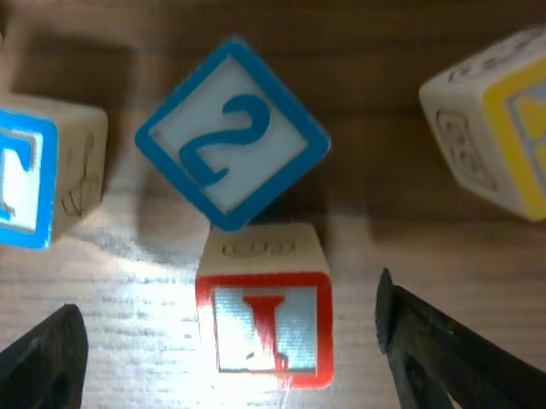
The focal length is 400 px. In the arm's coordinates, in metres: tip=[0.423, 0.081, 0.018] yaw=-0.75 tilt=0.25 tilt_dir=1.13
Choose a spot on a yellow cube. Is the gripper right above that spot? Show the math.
Yellow cube: pixel (523, 106)
Going straight down, the gripper lands at: (219, 331)
Offset right in the picture ~ 0.058 m
Offset up in the picture ~ 0.052 m
Picture right, in the arm's axes = (cos(yaw), sin(yaw)) = (cos(-0.75), sin(-0.75)) = (0.732, -0.682)
Picture up, in the arm's axes = (-sin(yaw), cos(yaw)) = (0.682, 0.732)
Move = offset right * picture right + offset up * picture up = 0.058 * (0.732, -0.682) + 0.052 * (0.682, 0.732) = (0.078, -0.001) m
Target = tip + move = (0.423, 0.081) + (0.078, -0.001) = (0.501, 0.080) m
Distance to move = sqrt(0.078**2 + (-0.001)**2) = 0.078 m
Lined up (within 0.02 m)? 0.078 >= 0.02, so no
